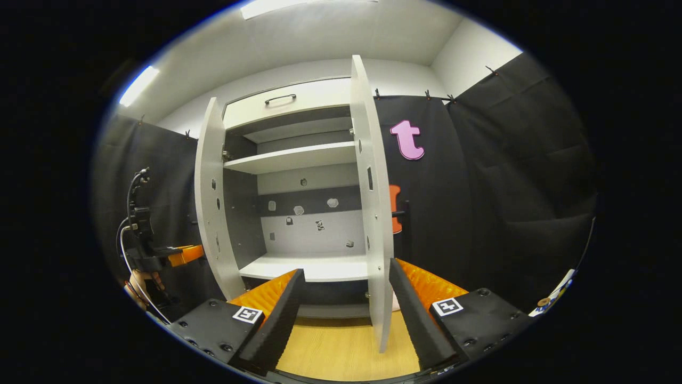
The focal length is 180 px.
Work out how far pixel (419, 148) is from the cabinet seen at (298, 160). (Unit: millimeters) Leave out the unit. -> 528
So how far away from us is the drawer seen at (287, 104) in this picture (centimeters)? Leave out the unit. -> 34.5
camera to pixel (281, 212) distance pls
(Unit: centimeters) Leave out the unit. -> 56.6
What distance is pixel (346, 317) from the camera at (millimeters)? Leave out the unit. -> 376
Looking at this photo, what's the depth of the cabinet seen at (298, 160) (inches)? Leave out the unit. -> 16.6
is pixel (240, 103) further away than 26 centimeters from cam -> Yes.
